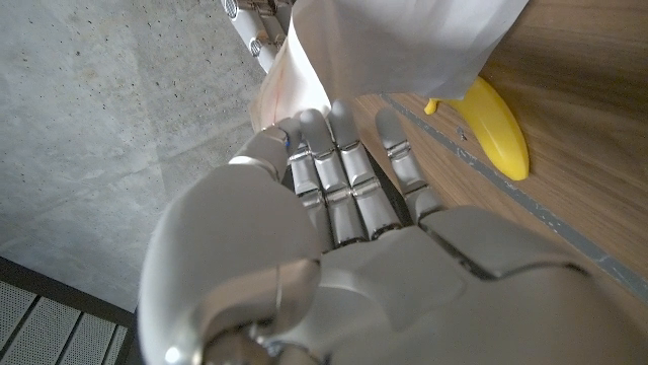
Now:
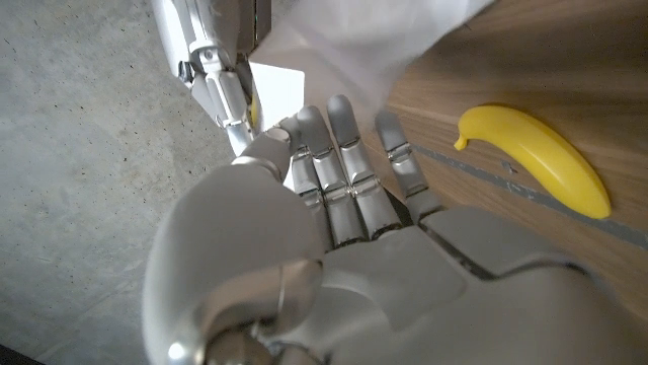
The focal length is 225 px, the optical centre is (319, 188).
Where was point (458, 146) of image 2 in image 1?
[428, 110]
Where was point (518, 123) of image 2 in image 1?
[474, 91]
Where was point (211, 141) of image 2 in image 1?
[182, 52]
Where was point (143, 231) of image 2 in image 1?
[103, 140]
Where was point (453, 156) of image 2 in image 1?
[421, 117]
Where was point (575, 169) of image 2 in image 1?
[504, 142]
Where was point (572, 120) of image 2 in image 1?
[515, 97]
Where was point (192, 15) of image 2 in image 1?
out of view
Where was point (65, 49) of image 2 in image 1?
out of view
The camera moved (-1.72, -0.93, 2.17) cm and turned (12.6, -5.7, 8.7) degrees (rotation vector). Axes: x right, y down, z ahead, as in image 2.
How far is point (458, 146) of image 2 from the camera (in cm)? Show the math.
Same point in image 1: (428, 110)
Lens distortion: small, but non-square pixels can throw off triangulation
Depth by eye ≈ 33.4 cm
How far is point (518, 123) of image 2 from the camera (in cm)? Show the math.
Same point in image 1: (474, 91)
Lens distortion: small, but non-square pixels can throw off triangulation
Depth by eye ≈ 21.9 cm
